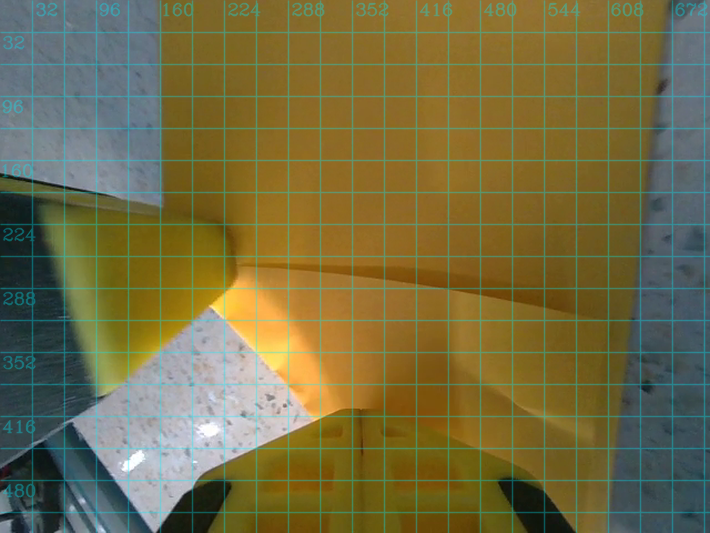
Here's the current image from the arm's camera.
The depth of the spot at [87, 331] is 7.3 cm.
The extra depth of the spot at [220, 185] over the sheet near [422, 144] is 4.5 cm.
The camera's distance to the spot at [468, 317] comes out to 8.9 cm.
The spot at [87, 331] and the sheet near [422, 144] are 7.3 cm apart.
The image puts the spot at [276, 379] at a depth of 13.7 cm.
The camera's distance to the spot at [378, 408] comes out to 10.3 cm.
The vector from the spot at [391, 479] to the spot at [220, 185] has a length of 10.5 cm.
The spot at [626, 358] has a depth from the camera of 7.6 cm.
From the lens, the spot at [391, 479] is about 6.4 cm away.
